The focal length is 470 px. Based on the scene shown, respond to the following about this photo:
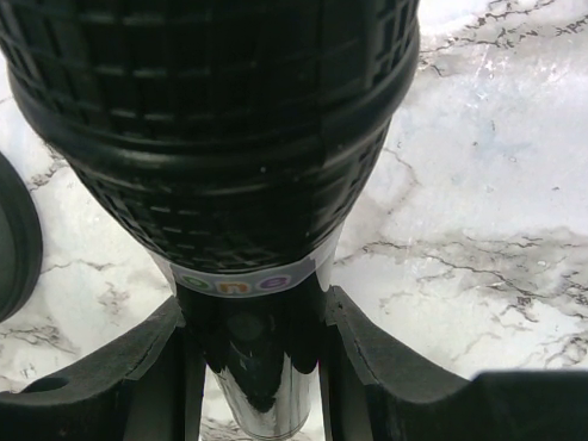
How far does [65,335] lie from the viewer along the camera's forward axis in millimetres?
230

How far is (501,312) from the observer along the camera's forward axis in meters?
0.204

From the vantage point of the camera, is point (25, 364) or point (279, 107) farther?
point (25, 364)

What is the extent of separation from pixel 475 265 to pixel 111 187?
17.2 centimetres

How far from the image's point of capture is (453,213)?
0.637 ft

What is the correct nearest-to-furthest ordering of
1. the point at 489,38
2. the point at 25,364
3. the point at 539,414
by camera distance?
the point at 539,414 → the point at 489,38 → the point at 25,364

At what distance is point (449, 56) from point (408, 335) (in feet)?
0.389

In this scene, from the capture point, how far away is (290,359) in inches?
4.65

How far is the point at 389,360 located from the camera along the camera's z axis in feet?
0.273

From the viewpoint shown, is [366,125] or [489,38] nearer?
[366,125]

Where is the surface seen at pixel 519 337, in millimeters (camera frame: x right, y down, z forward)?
(100, 52, 206)

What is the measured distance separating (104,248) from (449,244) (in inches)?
6.06

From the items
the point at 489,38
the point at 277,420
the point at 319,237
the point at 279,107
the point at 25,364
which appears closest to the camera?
the point at 279,107

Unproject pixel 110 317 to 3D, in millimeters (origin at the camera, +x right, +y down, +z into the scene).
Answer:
(-89, 47, 224)

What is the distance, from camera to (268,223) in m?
0.067

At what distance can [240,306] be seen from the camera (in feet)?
0.310

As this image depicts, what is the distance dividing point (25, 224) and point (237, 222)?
183mm

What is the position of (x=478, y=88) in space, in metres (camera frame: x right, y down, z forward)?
(0.070, -0.050, 0.180)

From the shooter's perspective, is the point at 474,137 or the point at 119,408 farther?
the point at 474,137

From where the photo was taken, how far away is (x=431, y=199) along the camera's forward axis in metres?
0.193

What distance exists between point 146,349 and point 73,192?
14.3cm

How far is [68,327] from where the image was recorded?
0.749ft

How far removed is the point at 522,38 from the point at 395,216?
80 millimetres
